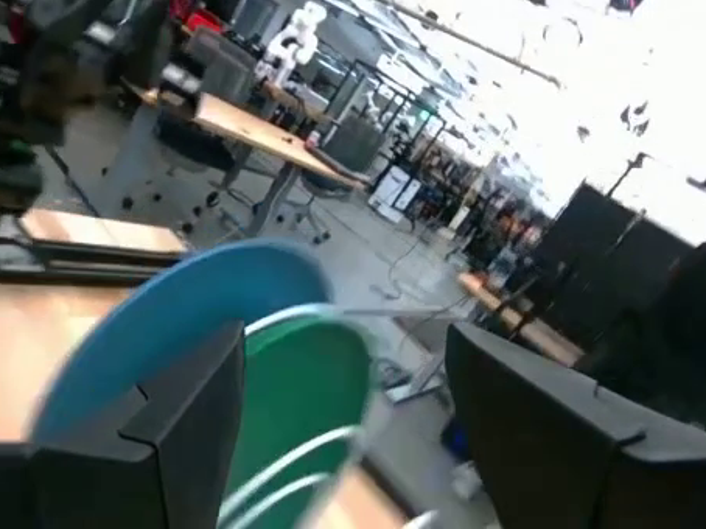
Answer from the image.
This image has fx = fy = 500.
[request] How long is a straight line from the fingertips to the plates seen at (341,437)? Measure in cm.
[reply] 28.6
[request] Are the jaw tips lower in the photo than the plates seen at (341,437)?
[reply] no
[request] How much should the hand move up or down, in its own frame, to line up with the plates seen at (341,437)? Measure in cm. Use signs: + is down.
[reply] 20.3
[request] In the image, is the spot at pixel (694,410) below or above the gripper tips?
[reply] below
